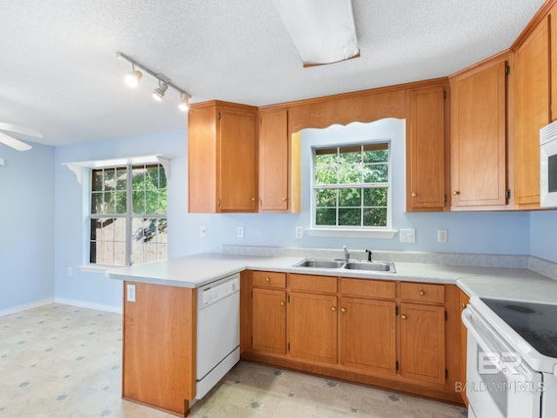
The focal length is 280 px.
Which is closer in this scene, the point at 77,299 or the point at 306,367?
the point at 306,367

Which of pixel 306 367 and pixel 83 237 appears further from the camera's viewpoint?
pixel 83 237

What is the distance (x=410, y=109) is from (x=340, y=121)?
1.84ft

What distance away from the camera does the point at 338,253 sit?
9.16 ft

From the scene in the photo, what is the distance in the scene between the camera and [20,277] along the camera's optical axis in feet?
12.4

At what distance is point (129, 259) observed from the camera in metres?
3.82

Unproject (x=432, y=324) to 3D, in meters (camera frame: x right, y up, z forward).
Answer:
(1.08, -0.82, 2.05)

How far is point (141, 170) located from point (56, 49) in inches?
87.3

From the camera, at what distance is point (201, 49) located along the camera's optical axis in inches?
70.0

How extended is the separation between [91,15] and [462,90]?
246cm

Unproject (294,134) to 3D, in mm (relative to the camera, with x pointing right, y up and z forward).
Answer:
(146, 725, 2759)

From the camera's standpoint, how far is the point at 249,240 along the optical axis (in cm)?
315

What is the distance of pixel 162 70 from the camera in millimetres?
2033

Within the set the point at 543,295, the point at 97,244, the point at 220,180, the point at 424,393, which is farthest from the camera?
the point at 97,244

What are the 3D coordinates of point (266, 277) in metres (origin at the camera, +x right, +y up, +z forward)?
(-0.11, -0.60, 2.45)

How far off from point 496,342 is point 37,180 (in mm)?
5313

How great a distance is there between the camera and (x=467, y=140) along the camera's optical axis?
2133mm

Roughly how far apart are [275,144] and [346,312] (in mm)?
1631

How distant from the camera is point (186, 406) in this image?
6.11 ft

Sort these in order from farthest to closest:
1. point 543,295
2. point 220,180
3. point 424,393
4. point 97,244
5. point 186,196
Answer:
point 97,244
point 186,196
point 220,180
point 424,393
point 543,295

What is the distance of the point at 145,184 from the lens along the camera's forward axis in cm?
380

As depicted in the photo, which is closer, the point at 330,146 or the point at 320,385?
the point at 320,385

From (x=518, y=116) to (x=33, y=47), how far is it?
307 centimetres
